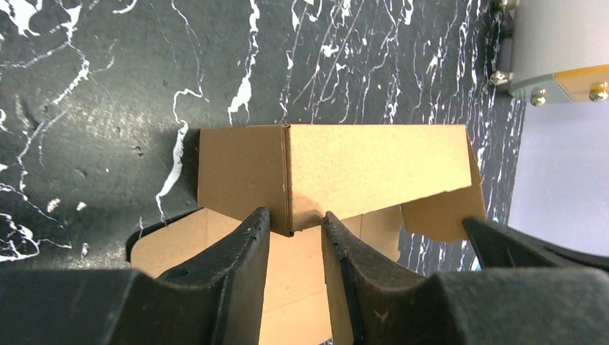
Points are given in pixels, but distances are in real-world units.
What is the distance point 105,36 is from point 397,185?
7.03 inches

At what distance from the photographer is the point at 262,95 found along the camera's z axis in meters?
0.231

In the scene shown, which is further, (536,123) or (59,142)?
(536,123)

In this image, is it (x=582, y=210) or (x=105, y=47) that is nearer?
(x=105, y=47)

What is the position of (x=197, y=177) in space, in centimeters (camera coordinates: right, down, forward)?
(-6.6, 0.2, 20.3)

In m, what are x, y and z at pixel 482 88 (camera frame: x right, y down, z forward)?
(0.313, -0.149, 0.524)

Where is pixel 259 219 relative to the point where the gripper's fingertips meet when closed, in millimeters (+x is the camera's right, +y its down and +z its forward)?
(-13, 0, -28)

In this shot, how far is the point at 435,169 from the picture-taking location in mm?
208

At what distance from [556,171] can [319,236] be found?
0.684 metres

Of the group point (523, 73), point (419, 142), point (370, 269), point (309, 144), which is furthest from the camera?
point (523, 73)

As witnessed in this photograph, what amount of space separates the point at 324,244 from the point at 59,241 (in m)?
0.137

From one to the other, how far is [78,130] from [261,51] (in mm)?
129

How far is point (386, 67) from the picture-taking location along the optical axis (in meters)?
0.334

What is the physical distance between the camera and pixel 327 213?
13.2 centimetres

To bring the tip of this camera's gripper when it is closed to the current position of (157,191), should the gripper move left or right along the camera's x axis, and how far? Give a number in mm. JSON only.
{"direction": "left", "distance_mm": 83}

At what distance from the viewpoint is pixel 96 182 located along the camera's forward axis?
166mm

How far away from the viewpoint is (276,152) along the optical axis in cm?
13.7

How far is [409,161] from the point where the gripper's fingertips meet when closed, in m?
0.084

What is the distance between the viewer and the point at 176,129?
7.54 inches

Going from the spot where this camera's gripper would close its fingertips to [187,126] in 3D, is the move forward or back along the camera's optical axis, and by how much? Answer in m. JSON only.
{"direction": "forward", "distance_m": 0.047}

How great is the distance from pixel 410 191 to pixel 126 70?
0.178m

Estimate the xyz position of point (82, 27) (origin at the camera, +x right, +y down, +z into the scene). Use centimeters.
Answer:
(-11.0, -7.5, 15.6)

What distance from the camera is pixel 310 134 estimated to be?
5.51 inches

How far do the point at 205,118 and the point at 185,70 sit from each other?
0.104 feet

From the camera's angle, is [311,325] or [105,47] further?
[311,325]

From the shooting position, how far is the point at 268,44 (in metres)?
0.231

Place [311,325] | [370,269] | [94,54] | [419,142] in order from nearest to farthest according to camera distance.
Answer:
[370,269] → [94,54] → [419,142] → [311,325]
